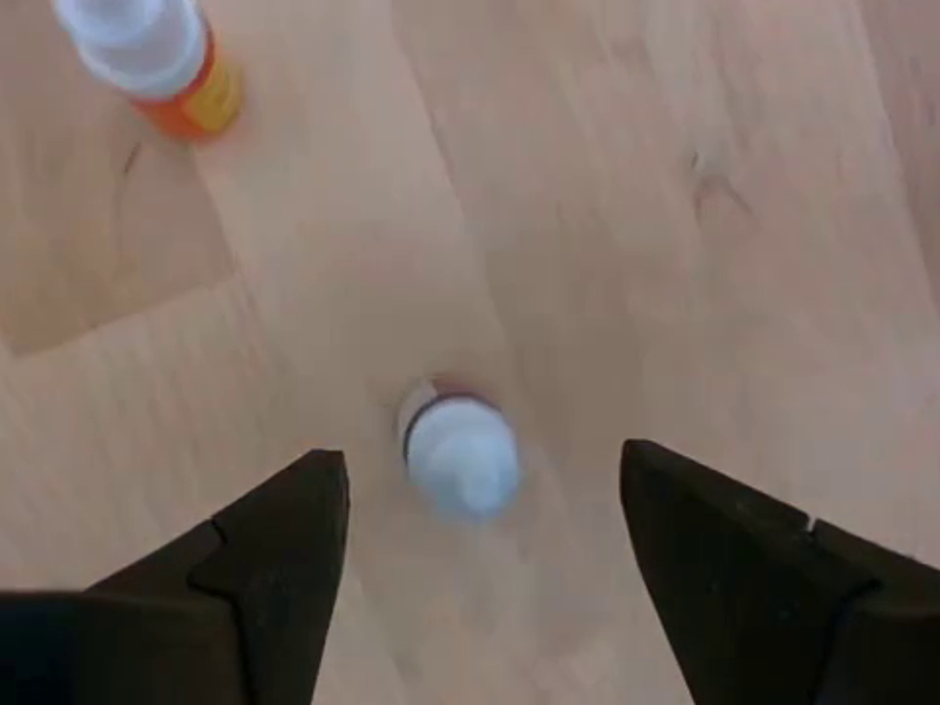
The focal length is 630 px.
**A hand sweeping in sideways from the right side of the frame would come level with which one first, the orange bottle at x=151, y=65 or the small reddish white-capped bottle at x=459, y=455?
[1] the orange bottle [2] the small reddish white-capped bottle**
[2] the small reddish white-capped bottle

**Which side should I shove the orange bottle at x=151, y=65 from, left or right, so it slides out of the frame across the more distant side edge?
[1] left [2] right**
[1] left

